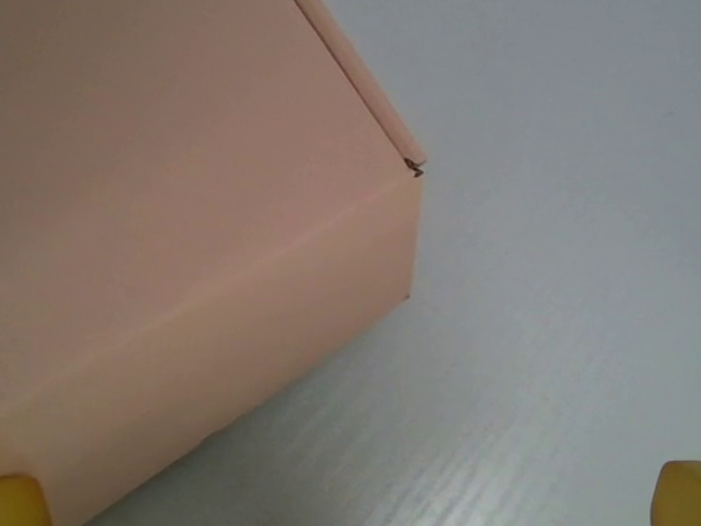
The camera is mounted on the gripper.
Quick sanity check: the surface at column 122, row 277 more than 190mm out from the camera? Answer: No
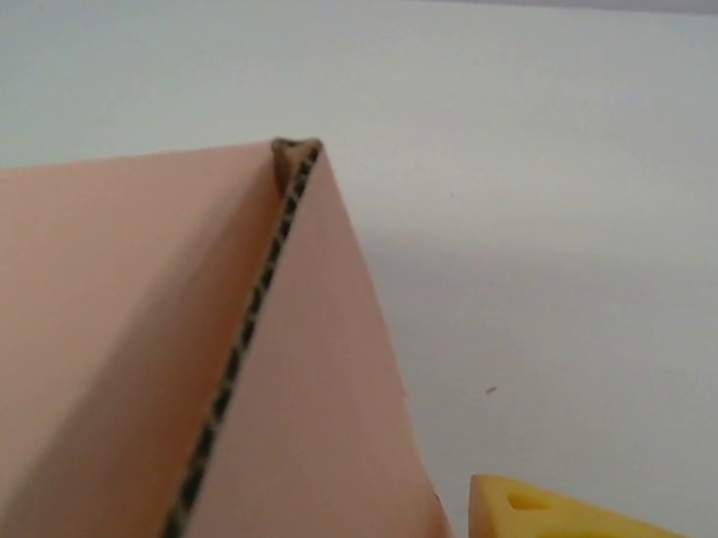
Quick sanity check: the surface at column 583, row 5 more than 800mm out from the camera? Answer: No
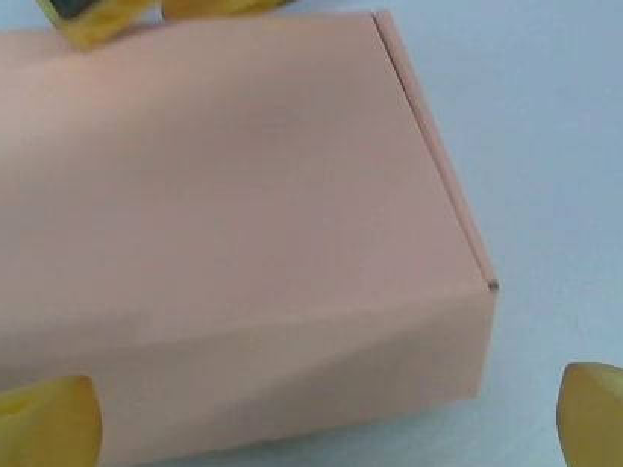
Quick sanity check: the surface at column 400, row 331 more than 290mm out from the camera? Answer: No
